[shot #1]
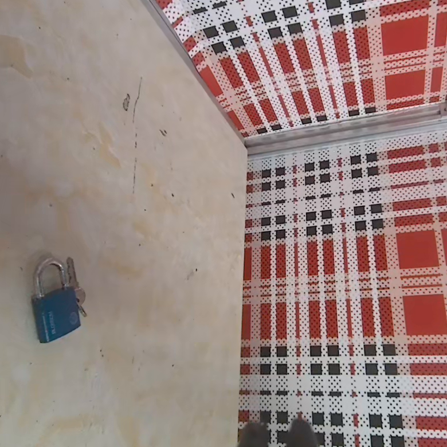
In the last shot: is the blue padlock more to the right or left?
Left

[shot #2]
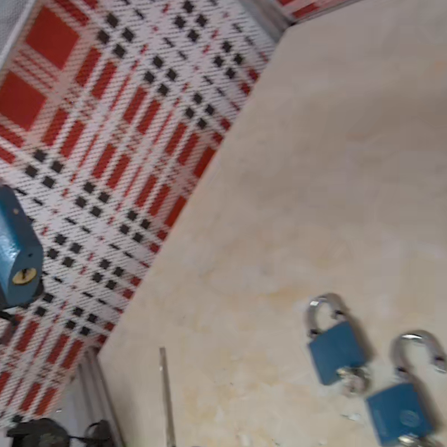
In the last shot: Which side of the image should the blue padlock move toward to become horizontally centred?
Left

